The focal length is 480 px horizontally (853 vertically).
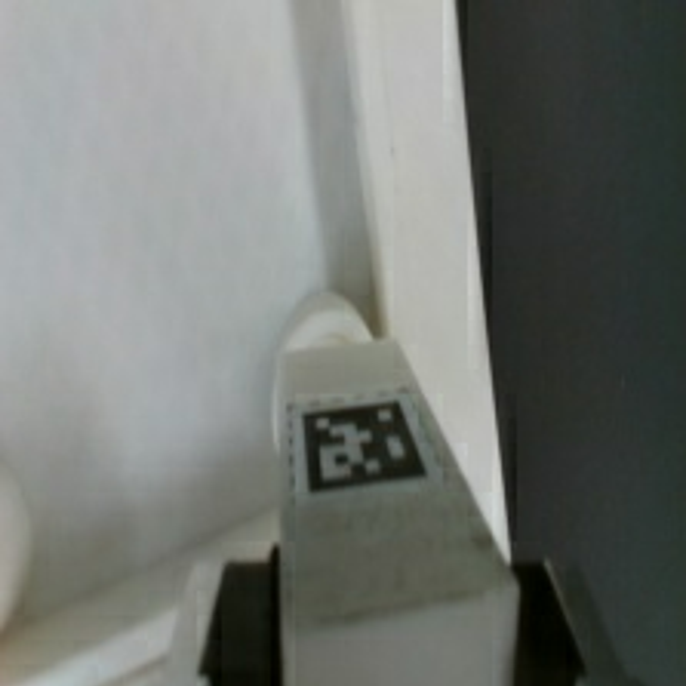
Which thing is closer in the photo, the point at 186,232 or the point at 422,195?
the point at 422,195

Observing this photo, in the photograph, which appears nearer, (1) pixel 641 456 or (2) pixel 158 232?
(2) pixel 158 232

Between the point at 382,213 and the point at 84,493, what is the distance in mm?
109

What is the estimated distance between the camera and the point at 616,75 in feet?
0.539

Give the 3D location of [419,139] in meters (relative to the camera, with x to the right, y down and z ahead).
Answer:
(0.021, -0.031, 0.133)

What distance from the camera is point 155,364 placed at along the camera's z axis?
15.7 centimetres

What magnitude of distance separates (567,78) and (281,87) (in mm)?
95

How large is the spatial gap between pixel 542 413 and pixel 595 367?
2.1 cm

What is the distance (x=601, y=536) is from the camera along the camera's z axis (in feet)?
0.582

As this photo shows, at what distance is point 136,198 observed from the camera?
0.152m

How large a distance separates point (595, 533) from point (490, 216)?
0.077 metres

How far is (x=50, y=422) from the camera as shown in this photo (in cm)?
15.6

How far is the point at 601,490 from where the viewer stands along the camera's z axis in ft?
0.578

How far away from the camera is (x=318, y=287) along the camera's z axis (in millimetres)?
159

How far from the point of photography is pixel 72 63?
14.7 centimetres

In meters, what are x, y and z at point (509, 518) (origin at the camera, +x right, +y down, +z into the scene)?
(0.060, 0.035, 0.174)

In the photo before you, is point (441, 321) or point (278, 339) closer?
point (441, 321)

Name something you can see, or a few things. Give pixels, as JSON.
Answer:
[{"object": "leg", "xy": [370, 478]}]
